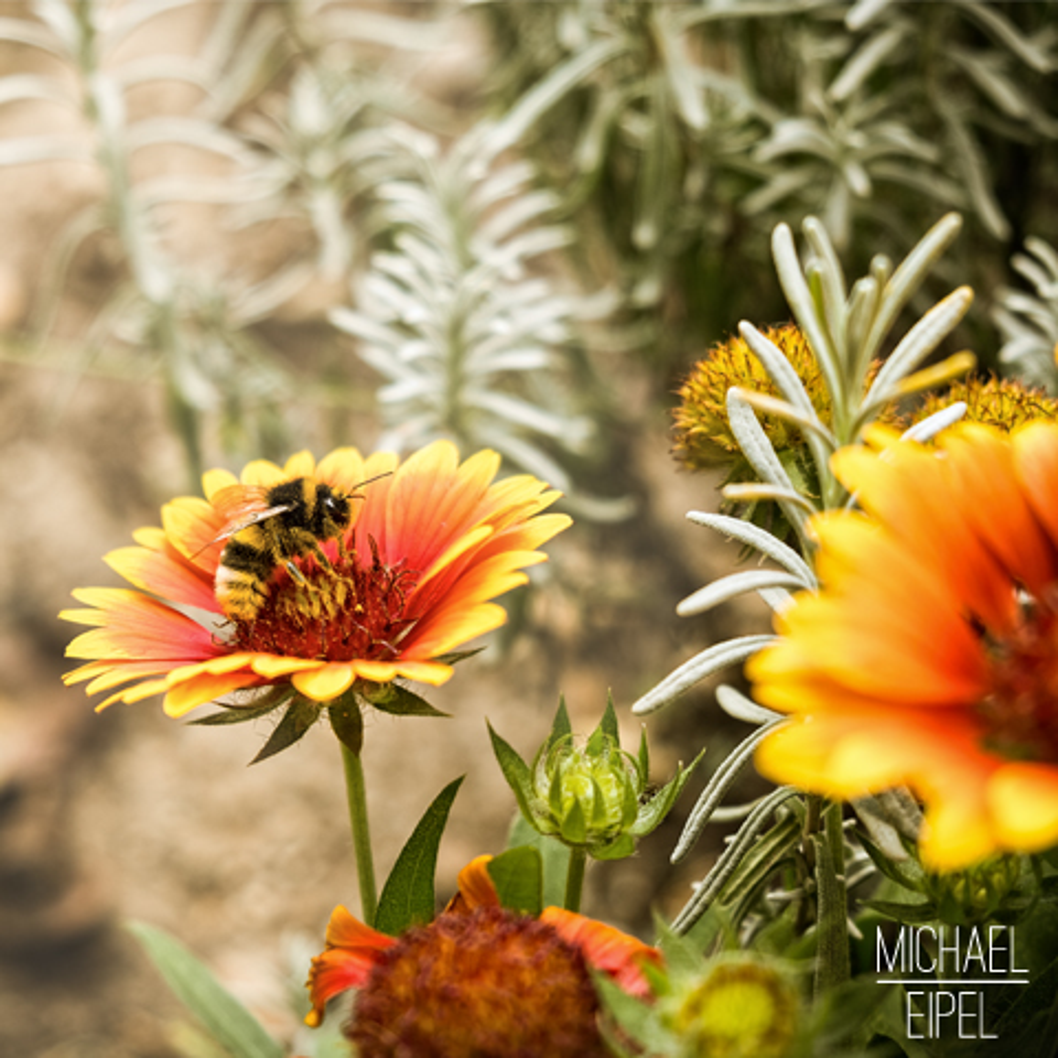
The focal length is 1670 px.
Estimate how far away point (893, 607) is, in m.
0.14
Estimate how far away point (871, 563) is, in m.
0.14
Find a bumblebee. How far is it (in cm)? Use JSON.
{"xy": [274, 536], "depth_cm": 20.6}
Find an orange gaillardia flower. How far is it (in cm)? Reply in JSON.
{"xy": [322, 587], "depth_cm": 20.7}
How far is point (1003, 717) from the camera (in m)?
0.14
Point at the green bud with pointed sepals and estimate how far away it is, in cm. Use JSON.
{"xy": [589, 787], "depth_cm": 17.3}
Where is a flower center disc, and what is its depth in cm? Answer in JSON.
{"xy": [333, 611], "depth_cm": 20.5}
